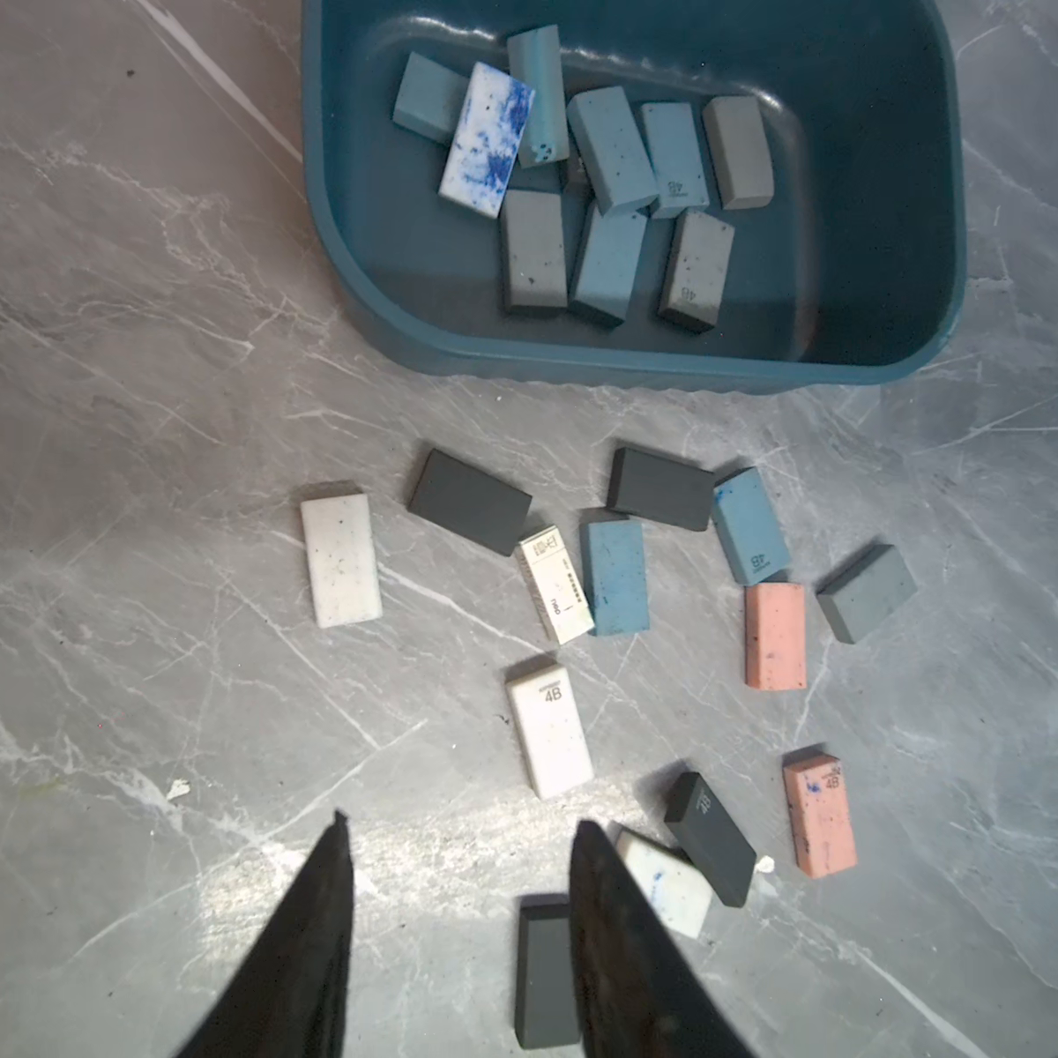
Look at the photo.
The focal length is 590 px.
1. Which is closer to where the photo was taken from, the white eraser seen at (x=335, y=519) or the black eraser seen at (x=664, y=490)?
the white eraser
2. What's the length of the vector from the white eraser seen at (x=335, y=519) to the black eraser seen at (x=664, y=490)?
around 137mm
3. Tell me how wide the white eraser seen at (x=335, y=519) is.
around 23mm
